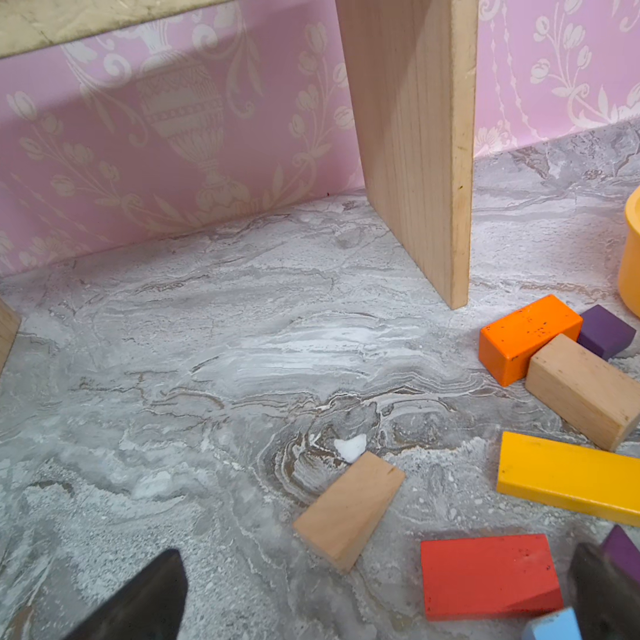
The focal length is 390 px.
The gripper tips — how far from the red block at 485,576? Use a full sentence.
The red block at 485,576 sits 10.8 cm from the gripper's fingertips.
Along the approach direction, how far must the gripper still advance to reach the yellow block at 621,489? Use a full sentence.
The remaining forward travel before the fingers are even with the yellow block at 621,489 is 8.0 cm.
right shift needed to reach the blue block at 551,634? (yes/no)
yes
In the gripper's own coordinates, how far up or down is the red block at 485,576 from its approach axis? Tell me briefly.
Go 8.2 cm down.
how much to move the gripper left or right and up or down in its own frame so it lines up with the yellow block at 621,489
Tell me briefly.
Move 12.1 cm right and 6.1 cm down.
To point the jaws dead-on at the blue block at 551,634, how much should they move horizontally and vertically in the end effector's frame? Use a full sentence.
It's 6.6 cm right and 7.4 cm down in the gripper's frame.
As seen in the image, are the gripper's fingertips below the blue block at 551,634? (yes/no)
No.
